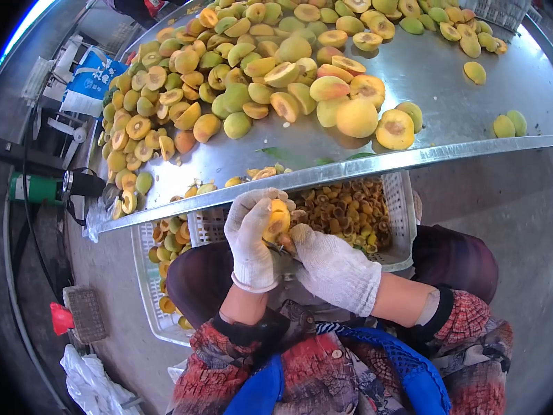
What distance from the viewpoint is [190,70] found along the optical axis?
0.377 m

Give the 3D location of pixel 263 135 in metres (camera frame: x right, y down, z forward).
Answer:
(-0.026, -0.138, 0.394)

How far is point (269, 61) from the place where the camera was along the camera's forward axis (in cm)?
32.2

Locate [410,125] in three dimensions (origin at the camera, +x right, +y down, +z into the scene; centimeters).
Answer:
(21.1, -13.1, 26.8)

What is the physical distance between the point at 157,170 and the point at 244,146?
0.264m

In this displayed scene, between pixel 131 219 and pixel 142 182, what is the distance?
0.106 metres

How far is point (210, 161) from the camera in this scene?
426mm

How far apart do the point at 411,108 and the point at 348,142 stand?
0.133 metres

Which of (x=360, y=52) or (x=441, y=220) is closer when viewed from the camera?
(x=360, y=52)

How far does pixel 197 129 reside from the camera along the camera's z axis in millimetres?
412

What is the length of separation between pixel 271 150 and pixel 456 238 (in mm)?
381

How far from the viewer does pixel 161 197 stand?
468 mm

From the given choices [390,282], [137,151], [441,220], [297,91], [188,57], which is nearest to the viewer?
[390,282]

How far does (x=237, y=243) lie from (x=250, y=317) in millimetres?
109

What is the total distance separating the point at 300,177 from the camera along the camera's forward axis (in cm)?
30.3

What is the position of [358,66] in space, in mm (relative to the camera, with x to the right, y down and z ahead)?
(151, -269, 316)

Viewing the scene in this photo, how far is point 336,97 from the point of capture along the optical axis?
0.924ft

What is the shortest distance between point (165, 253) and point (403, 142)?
0.798 m

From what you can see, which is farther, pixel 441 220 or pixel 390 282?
pixel 441 220

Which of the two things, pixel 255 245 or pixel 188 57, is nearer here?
pixel 255 245

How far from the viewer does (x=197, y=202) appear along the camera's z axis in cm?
36.0

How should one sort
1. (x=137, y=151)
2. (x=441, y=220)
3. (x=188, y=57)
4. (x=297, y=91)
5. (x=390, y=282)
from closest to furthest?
(x=390, y=282) < (x=297, y=91) < (x=188, y=57) < (x=137, y=151) < (x=441, y=220)

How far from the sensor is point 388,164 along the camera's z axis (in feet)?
0.868
